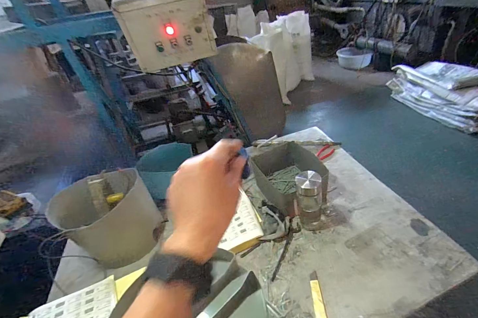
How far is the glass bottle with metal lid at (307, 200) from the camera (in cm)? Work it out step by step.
Edge pixels: (307, 170), (312, 230)
True size ≈ 17.0 cm
Size in pixels = √((312 − 307)² + (230 − 170)²) = 60 px
Focal length ≈ 250 px
Distance from the camera = focal length × true size / size in pixels = 250 × 17.0 / 60 = 70.8 cm
